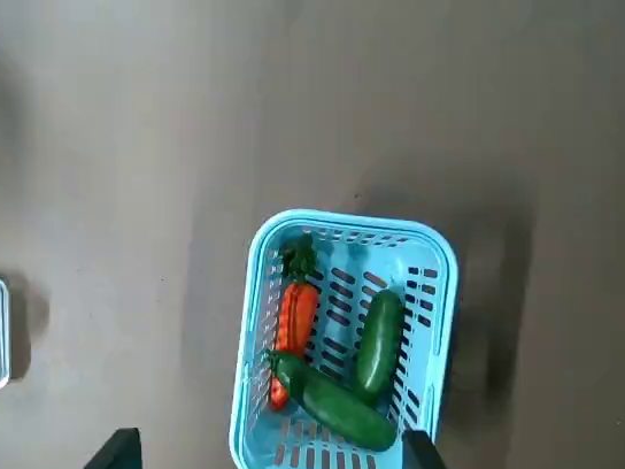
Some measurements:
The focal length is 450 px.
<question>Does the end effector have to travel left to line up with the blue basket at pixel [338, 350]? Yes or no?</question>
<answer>No</answer>
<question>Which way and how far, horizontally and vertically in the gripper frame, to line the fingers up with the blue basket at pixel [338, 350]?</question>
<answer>Right by 5.8 cm and down by 8.8 cm</answer>
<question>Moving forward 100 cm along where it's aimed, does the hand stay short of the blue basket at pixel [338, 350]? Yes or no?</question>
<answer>No</answer>
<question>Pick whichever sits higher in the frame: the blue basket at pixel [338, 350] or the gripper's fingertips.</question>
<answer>The blue basket at pixel [338, 350]</answer>
